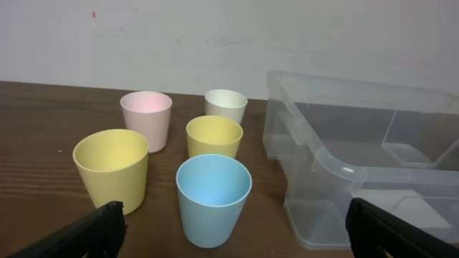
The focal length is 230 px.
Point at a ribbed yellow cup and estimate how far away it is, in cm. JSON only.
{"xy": [110, 153], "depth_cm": 29.1}
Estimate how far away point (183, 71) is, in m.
0.57
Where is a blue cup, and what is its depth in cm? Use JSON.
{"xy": [214, 178], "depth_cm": 27.6}
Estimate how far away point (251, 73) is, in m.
0.59
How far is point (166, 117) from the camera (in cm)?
36.1
